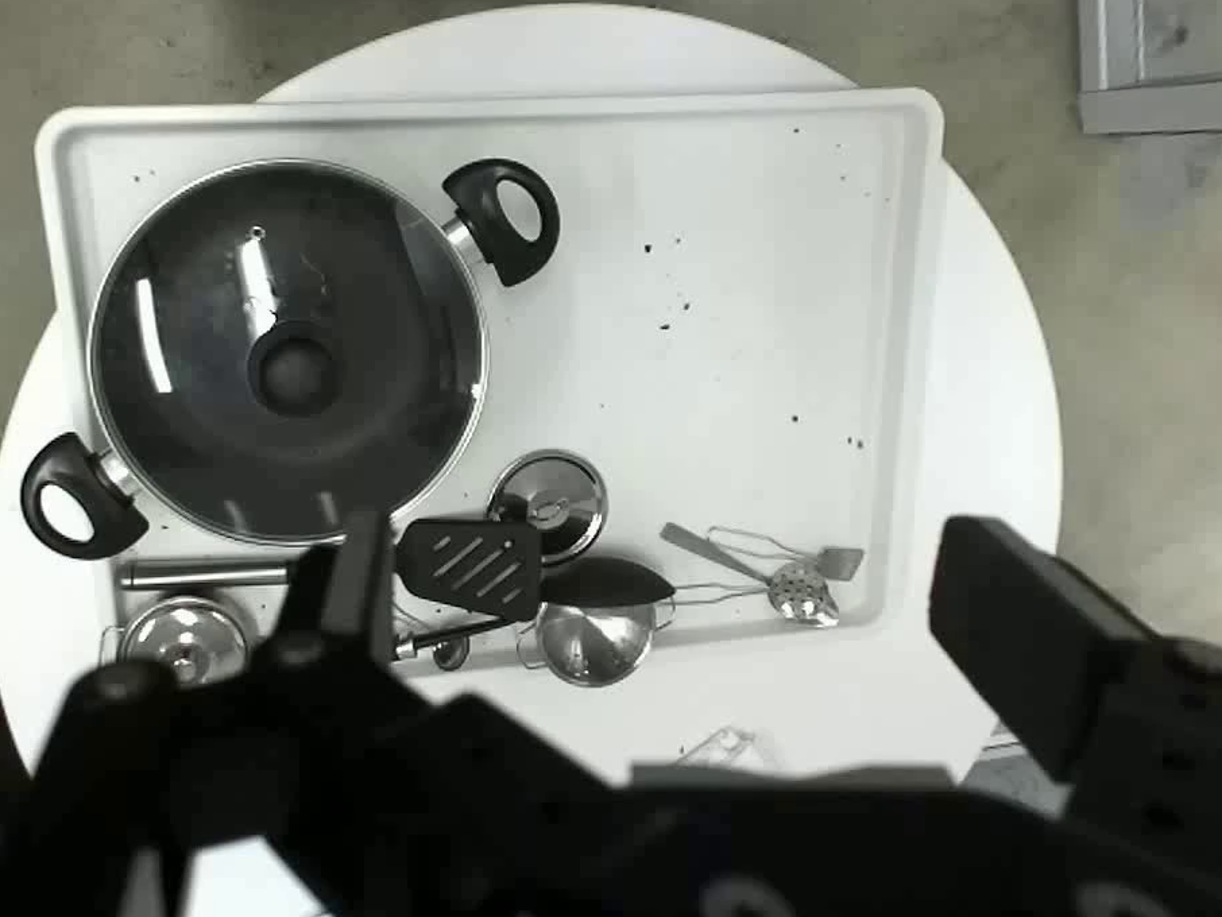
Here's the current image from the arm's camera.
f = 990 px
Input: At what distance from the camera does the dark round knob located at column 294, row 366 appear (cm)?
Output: I'd estimate 67.7 cm.
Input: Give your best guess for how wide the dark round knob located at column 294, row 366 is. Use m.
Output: About 0.054 m across.
